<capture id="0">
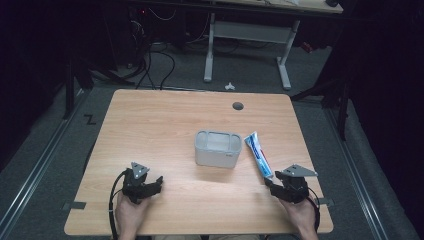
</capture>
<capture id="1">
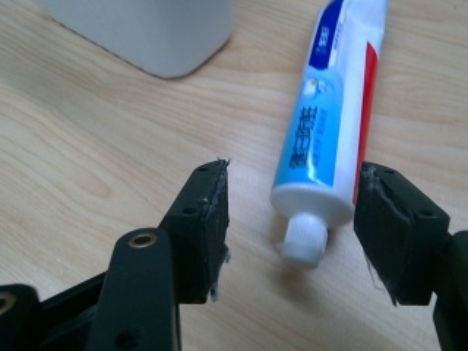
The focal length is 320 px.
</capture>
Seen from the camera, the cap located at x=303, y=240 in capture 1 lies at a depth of 12.4 cm.
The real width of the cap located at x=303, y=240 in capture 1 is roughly 1.7 cm.
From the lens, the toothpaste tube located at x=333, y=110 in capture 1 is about 14.3 cm away.
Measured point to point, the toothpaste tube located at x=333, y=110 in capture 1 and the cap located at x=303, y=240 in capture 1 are 6.0 cm apart.
